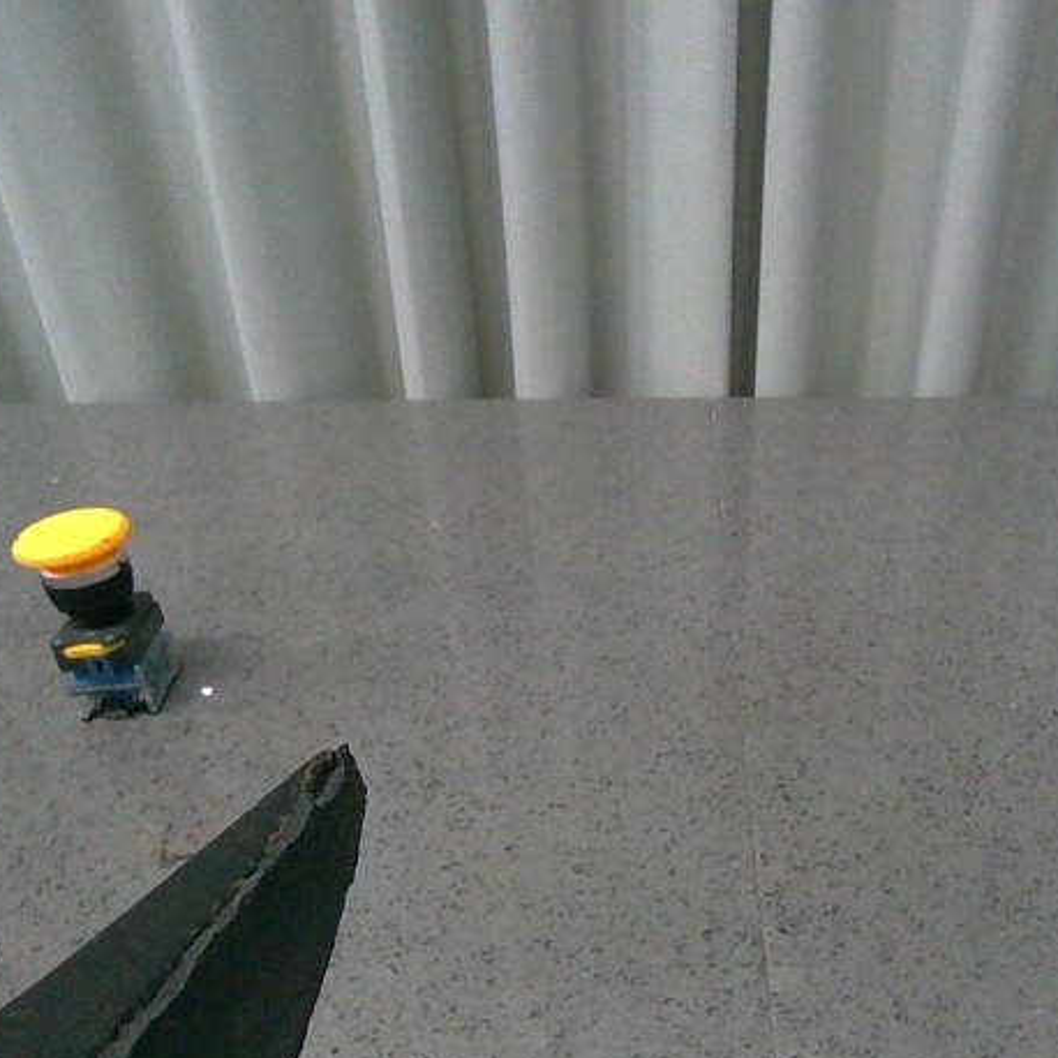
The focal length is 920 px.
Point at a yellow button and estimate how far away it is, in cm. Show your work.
Pixel: (79, 541)
Edge pixels: (15, 541), (123, 541)
Size in the image = 123 - 15 = 108 px
Actual size ~ 3.8 cm
Depth = focal length * actual size / size in the image = 920 * 3.8 / 108 = 32.4 cm
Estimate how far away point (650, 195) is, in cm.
62.0
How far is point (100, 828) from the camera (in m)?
0.313
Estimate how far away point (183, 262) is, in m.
0.674
